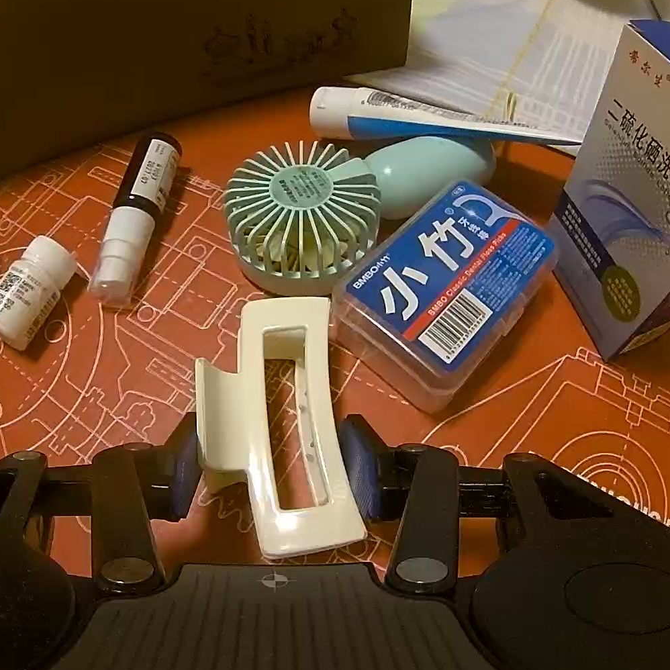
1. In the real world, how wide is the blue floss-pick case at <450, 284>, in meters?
Around 0.055 meters
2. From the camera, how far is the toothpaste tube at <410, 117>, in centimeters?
Around 21.2 centimeters
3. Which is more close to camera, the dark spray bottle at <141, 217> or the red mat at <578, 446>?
The red mat
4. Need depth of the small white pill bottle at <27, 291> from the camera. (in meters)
Around 0.196 meters
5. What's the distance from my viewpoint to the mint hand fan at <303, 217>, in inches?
Around 7.4 inches
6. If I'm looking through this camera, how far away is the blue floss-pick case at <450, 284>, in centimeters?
Around 16.8 centimeters
